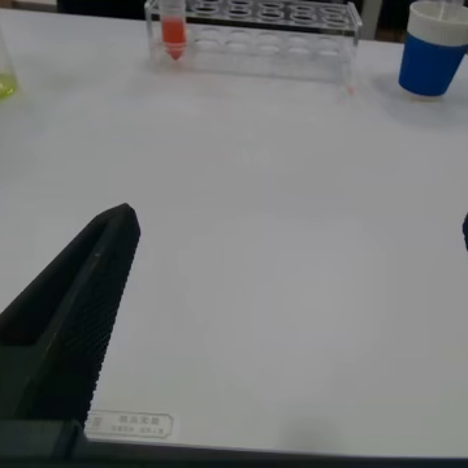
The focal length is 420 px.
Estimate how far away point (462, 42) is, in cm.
44.4
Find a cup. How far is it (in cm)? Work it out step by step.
Location: (445, 24)
Endpoints: (406, 44), (464, 53)
Size in pixels = √((464 − 406)² + (53 − 44)²) = 59 px
Physical size ≈ 6.2 cm
Distance from the camera = focal length × physical size / size in pixels = 420 × 6.2 / 59 = 44.1 cm
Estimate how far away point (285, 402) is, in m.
0.23
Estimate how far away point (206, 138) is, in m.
0.41
